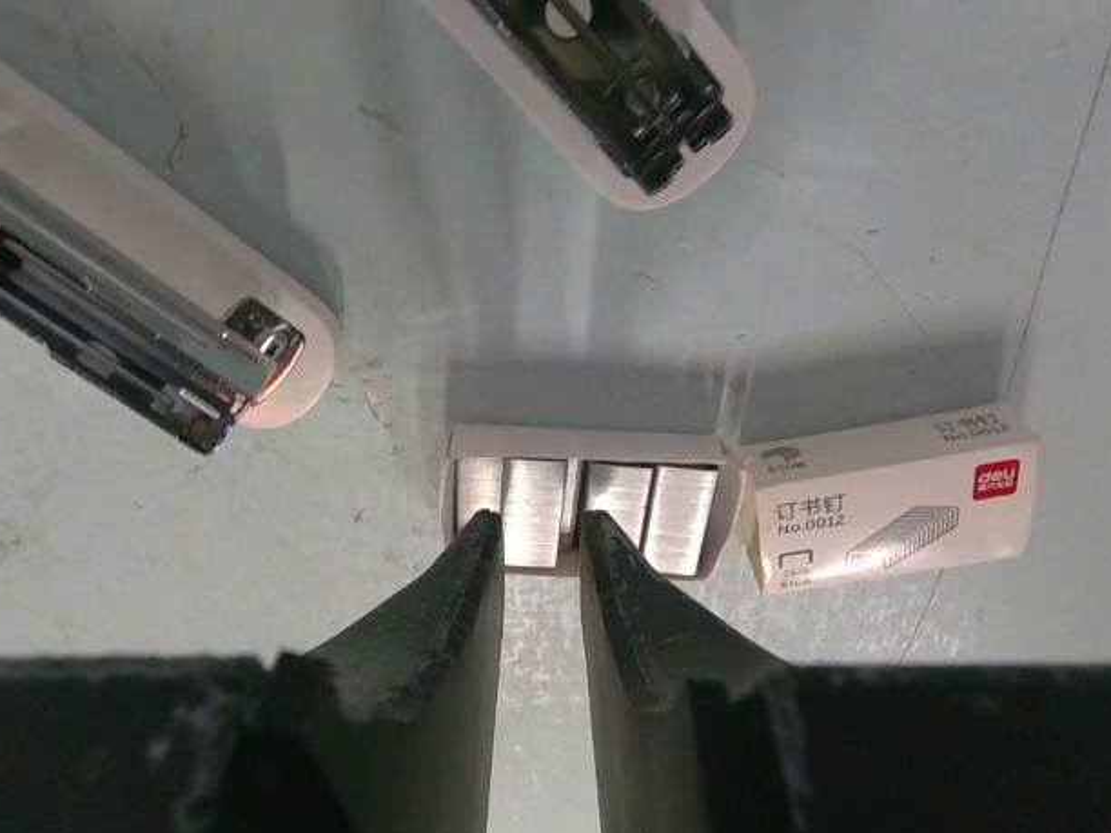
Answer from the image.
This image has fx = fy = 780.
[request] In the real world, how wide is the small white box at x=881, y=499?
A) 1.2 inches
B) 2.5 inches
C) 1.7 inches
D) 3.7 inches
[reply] A) 1.2 inches
